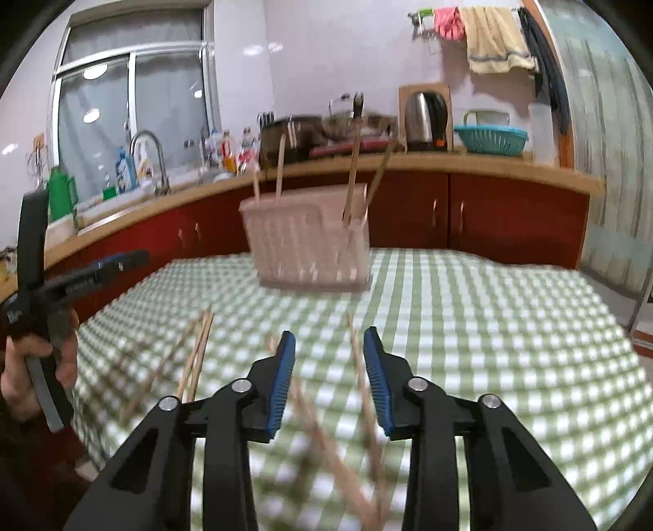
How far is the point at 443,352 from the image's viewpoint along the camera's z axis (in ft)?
0.763

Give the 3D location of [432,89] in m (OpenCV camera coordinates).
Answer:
(0.455, -0.820, 0.808)

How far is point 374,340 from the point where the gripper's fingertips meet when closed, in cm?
2.8

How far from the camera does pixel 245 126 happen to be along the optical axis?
1335 mm

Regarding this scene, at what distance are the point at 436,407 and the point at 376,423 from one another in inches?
5.14

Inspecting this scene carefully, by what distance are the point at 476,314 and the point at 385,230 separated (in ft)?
1.530

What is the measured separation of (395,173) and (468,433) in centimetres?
64.3

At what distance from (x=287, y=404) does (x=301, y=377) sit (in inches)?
1.39

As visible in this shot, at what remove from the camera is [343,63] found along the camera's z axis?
1.002m

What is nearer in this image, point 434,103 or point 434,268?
point 434,268

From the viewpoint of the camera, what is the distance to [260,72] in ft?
4.147

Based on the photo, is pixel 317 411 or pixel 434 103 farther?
pixel 434 103

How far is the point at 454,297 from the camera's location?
315 millimetres

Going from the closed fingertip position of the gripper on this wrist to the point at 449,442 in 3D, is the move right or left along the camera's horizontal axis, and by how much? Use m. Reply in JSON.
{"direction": "right", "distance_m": 0.032}

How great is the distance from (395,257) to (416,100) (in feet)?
1.941

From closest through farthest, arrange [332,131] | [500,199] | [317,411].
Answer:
[317,411] < [500,199] < [332,131]

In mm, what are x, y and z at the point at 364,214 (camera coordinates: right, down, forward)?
(48, -84, 334)

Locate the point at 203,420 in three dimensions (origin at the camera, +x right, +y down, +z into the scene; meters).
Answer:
(-0.041, 0.048, 0.065)

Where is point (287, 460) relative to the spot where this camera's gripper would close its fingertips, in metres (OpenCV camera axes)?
(-0.032, 0.104, 0.022)

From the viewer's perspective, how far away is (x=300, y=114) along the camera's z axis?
134.3 centimetres

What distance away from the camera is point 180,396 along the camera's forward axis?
0.681 feet

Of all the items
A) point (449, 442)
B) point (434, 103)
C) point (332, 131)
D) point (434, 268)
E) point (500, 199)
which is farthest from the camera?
point (332, 131)

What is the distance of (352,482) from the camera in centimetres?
13.0

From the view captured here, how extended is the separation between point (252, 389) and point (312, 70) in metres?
1.655

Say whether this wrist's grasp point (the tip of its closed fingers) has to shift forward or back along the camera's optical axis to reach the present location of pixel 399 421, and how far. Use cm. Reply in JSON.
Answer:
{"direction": "back", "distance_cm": 6.3}

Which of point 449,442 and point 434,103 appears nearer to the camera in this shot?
point 449,442

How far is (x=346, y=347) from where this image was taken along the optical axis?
0.265 meters
